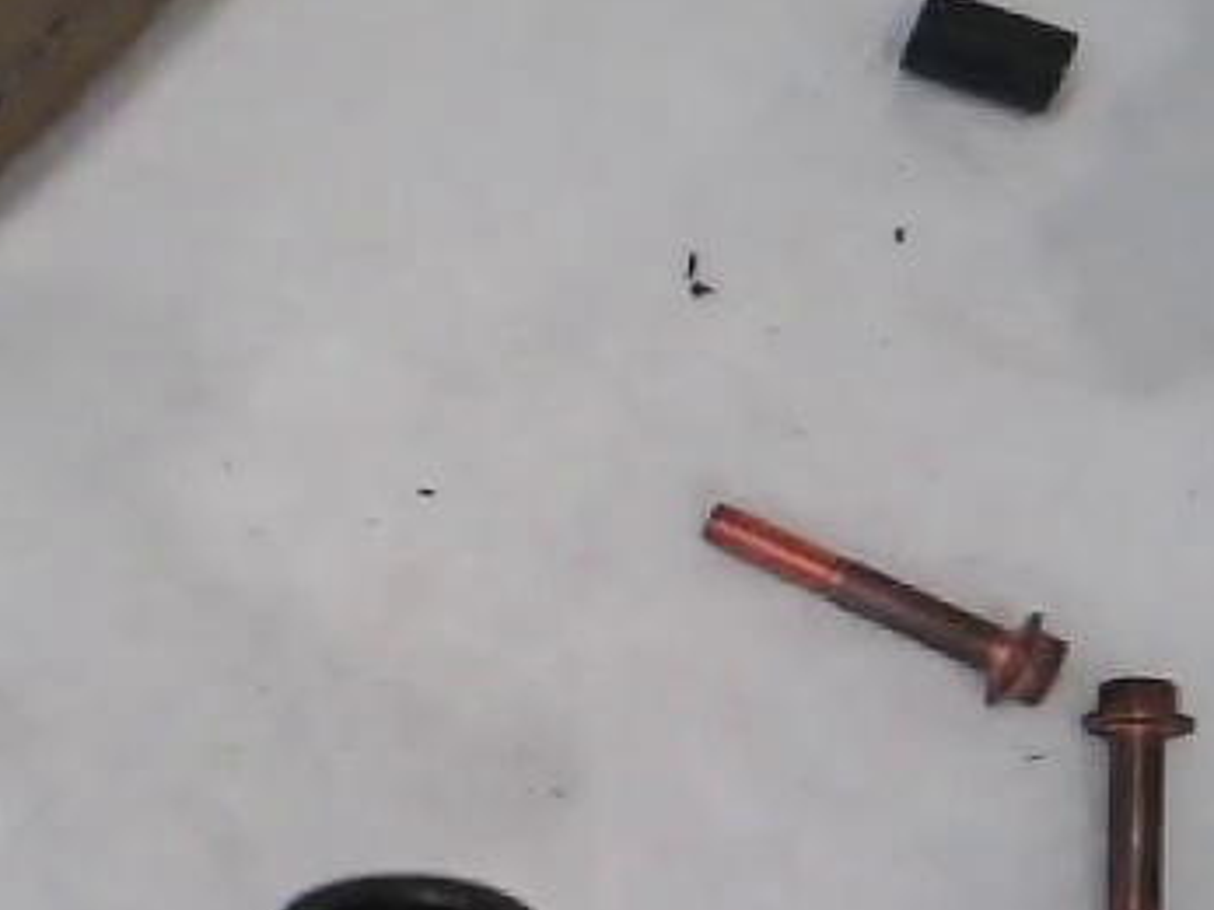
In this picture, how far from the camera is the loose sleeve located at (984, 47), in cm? About 37.1 cm
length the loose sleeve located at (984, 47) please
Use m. About 0.034 m
